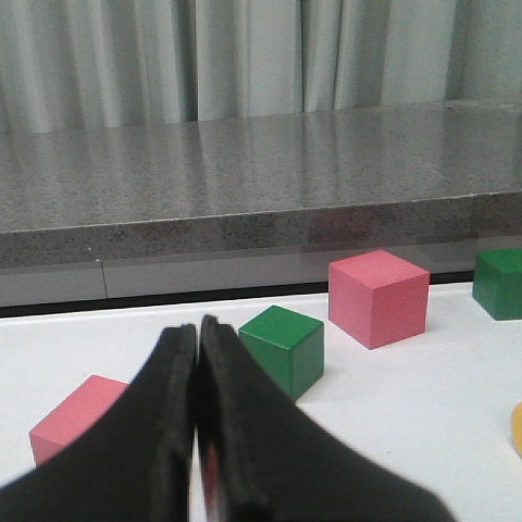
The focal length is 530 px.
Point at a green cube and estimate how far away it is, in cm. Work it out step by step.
Pixel: (285, 348)
Edges: (262, 311), (320, 376)
Apparent span = sqrt((320 - 262)^2 + (376 - 311)^2) = 87 px
Physical span ≈ 6.6 cm
Distance = focal length * physical span / apparent span = 530 * 6.6 / 87 = 40.2 cm
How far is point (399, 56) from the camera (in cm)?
109.9
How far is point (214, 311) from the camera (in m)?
0.533
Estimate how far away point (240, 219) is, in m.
0.520
